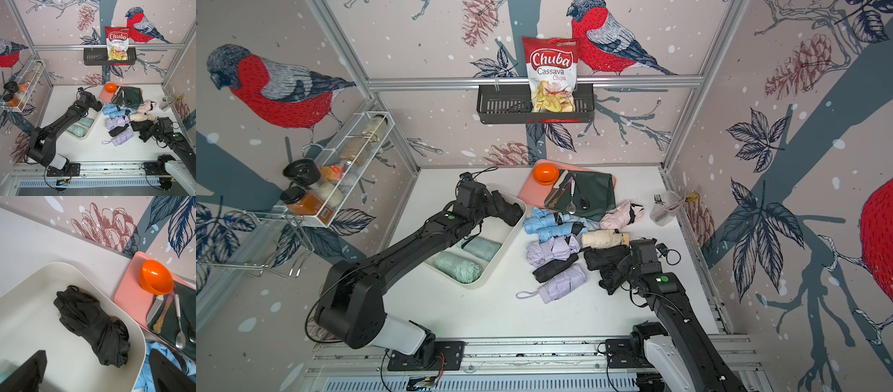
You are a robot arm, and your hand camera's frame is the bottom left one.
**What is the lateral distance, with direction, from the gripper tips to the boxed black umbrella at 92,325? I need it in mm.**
For the fingers to line up with the boxed black umbrella at 92,325, the hand should shift 11 millimeters to the left.

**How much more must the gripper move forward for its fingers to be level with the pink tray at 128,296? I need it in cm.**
Moving straight along its axis, the tool tip reaches the level of the pink tray at 128,296 after 23.7 centimeters.

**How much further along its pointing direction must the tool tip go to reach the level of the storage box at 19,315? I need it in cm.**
In the gripper's forward direction, the gap from the tips to the storage box at 19,315 measures 12.8 centimeters.

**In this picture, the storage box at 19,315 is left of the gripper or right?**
Relative to my fingers, the storage box at 19,315 is on my left.

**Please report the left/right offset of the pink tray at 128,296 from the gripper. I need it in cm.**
Measured sideways from the fingers, the position of the pink tray at 128,296 is 9.4 centimeters to the right.

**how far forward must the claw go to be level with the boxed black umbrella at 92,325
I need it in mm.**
In the gripper's forward direction, the gap from the tips to the boxed black umbrella at 92,325 measures 101 millimeters.

